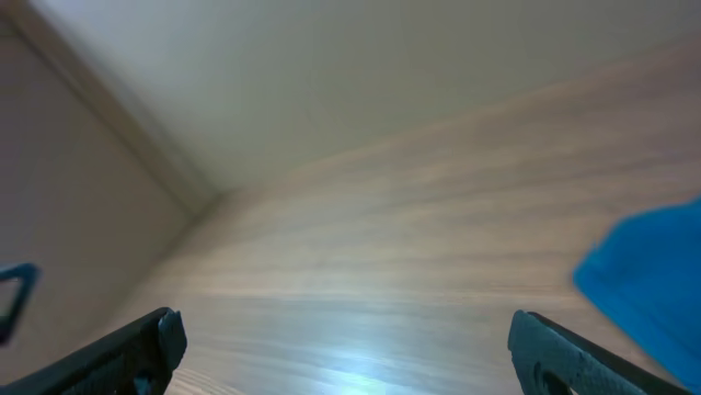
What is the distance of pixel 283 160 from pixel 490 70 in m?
0.52

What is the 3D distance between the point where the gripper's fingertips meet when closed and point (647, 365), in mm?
222

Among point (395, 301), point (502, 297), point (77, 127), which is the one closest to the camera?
point (502, 297)

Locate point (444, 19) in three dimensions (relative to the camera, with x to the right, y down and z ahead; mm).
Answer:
(140, -255, 511)

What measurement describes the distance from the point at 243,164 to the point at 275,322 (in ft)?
1.93

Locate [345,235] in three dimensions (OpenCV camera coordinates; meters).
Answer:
(-0.002, 0.056, 0.508)

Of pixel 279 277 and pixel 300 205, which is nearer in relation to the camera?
pixel 279 277

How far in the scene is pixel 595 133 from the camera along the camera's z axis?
38.3 centimetres

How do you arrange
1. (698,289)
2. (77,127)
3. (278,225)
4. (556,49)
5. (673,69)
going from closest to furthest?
1. (698,289)
2. (673,69)
3. (556,49)
4. (278,225)
5. (77,127)

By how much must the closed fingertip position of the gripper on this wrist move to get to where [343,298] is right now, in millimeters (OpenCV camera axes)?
(-4, 83, 313)

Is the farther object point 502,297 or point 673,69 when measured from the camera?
point 673,69

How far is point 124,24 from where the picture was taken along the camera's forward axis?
2.522 ft

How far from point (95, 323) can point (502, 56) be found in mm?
1001

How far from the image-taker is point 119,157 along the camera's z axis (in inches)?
36.07

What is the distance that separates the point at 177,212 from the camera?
3.313ft

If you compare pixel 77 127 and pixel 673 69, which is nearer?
pixel 673 69

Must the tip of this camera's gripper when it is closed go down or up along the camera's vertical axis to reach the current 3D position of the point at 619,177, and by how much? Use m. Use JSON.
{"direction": "up", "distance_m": 0.052}

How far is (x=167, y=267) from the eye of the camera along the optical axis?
0.84 m

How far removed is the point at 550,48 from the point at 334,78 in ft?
1.14

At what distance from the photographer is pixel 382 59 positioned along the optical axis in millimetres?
591

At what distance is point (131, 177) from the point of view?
0.93m

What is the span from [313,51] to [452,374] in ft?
1.81

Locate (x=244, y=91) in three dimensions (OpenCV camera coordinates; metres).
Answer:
(-0.221, -0.225, 0.764)

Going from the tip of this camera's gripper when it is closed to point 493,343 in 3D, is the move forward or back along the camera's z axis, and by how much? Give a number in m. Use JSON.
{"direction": "forward", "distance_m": 0.176}

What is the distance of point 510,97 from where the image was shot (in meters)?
0.55

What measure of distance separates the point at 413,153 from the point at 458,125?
0.272ft

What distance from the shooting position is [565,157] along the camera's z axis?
0.38m
